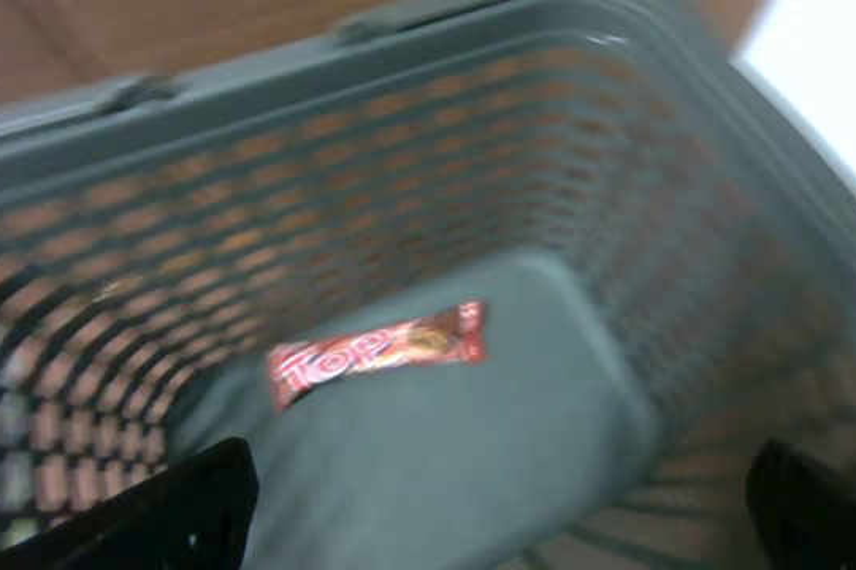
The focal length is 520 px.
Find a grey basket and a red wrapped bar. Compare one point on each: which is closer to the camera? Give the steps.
Grey basket: at (783, 269), depth ≈ 25.1 cm
Red wrapped bar: at (374, 352), depth ≈ 41.1 cm
Compare the depths: 25.1 < 41.1
Closer to the camera: grey basket
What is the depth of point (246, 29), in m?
0.594
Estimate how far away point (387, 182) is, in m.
0.329
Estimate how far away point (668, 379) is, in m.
0.391
